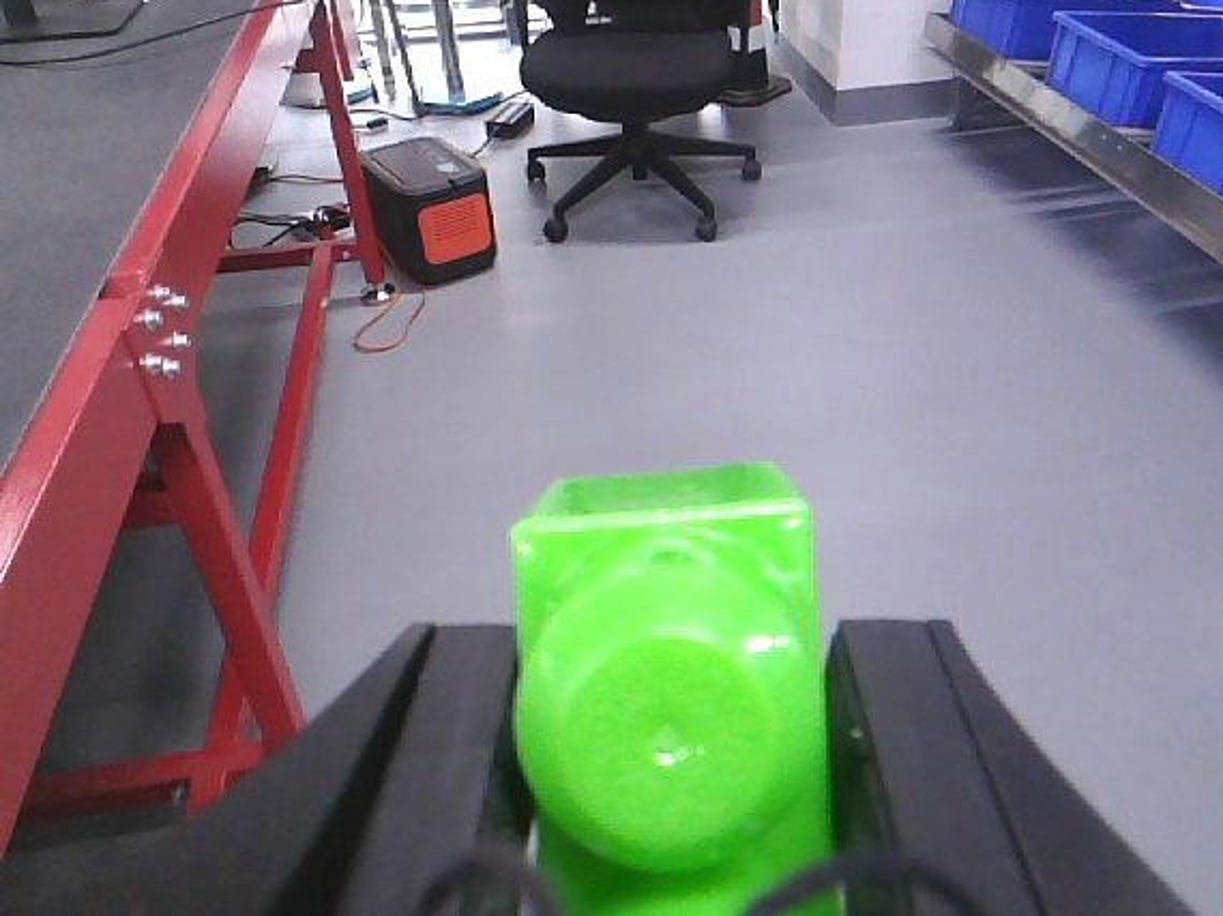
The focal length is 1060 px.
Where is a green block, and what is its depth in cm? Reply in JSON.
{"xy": [670, 700], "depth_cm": 9.2}
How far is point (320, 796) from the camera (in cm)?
8.3
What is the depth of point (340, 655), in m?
1.569
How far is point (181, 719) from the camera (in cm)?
149.2
